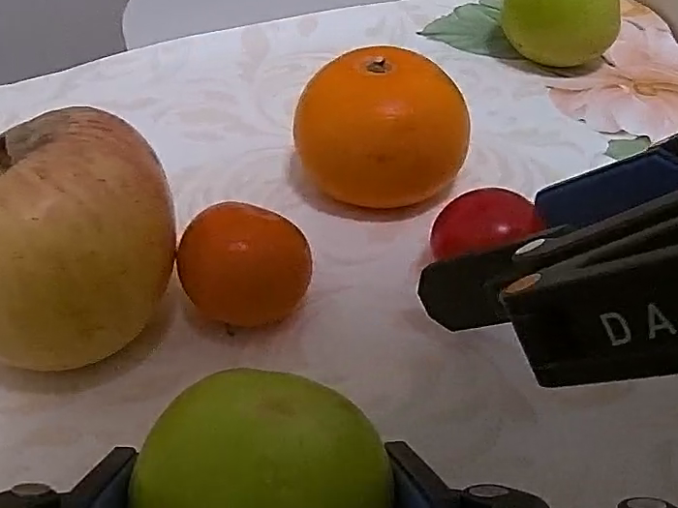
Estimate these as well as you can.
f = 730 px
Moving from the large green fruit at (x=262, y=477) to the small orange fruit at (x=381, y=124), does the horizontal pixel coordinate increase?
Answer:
yes
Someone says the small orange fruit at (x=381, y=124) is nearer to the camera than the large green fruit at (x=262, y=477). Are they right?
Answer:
no
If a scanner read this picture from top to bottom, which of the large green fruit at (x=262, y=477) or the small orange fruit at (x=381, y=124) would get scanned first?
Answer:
the small orange fruit
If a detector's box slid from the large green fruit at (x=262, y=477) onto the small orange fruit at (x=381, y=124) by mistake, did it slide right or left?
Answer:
right
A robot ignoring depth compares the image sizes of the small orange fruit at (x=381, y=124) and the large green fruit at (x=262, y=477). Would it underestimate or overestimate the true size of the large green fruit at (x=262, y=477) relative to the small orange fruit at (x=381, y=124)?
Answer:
overestimate
